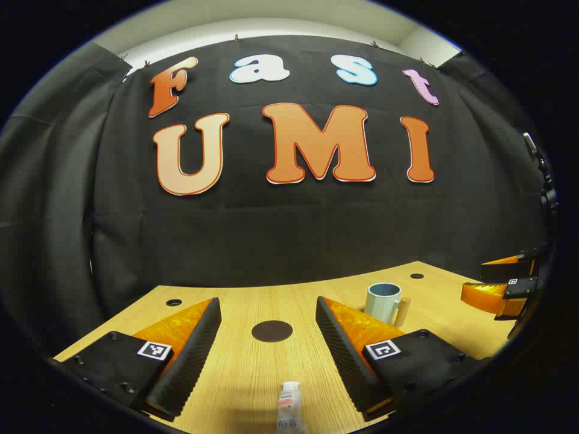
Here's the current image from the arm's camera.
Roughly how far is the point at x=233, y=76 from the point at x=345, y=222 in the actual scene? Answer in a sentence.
The point at x=345, y=222 lies at a distance from the point at x=233, y=76 of about 30.1 inches.

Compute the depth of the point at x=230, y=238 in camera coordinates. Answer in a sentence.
The distance from the camera to the point at x=230, y=238 comes out to 22.9 inches.

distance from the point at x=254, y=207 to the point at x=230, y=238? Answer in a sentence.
The straight-line distance between the point at x=254, y=207 and the point at x=230, y=238 is 5.4 inches.

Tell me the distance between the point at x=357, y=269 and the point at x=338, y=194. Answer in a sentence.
The actual distance between the point at x=357, y=269 and the point at x=338, y=194 is close to 11.8 inches.

